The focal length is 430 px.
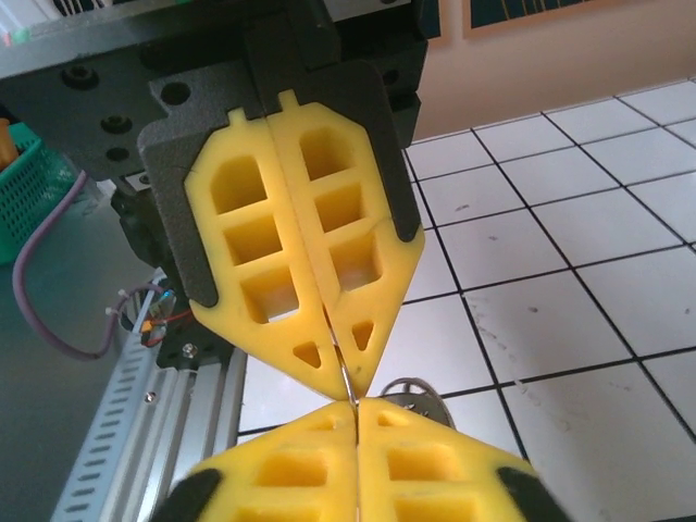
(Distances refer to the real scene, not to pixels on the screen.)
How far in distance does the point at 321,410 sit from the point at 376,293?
2.6 centimetres

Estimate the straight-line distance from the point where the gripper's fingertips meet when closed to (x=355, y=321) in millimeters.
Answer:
23

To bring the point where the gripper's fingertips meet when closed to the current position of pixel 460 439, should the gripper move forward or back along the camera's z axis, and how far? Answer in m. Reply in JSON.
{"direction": "back", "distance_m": 0.022}

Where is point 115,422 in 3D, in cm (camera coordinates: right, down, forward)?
(-19.6, 13.2, 35.9)

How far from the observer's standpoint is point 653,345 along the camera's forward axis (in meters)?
0.309

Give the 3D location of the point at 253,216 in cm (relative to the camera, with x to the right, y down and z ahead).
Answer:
(-1.9, -1.0, 8.8)

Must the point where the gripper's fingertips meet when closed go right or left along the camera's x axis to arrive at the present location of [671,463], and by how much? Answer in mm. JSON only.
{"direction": "right", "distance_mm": 189}

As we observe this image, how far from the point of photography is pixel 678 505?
0.236 meters

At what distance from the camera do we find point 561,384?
0.302 m

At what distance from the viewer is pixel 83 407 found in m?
0.380

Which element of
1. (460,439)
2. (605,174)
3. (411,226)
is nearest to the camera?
(460,439)

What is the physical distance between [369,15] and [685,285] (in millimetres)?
359

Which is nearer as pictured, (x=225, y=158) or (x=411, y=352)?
(x=225, y=158)

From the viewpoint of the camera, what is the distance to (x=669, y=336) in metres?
0.311

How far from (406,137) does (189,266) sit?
89mm

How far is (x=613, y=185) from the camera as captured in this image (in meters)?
0.452

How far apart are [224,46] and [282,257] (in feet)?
0.156

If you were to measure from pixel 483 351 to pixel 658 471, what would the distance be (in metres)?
0.127

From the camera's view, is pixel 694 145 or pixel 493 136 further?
pixel 493 136

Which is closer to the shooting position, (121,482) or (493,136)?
(121,482)

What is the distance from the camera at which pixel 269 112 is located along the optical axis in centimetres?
8.8

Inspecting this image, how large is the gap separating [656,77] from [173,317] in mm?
761

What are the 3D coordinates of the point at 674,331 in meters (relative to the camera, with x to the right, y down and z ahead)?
(0.241, 0.048, 0.313)

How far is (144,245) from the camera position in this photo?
1.184 feet

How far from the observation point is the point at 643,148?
490 millimetres

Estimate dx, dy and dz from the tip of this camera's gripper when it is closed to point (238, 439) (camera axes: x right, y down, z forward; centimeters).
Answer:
(-8.4, 9.7, 23.0)

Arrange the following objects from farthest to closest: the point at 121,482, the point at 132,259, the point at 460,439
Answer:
the point at 132,259, the point at 121,482, the point at 460,439
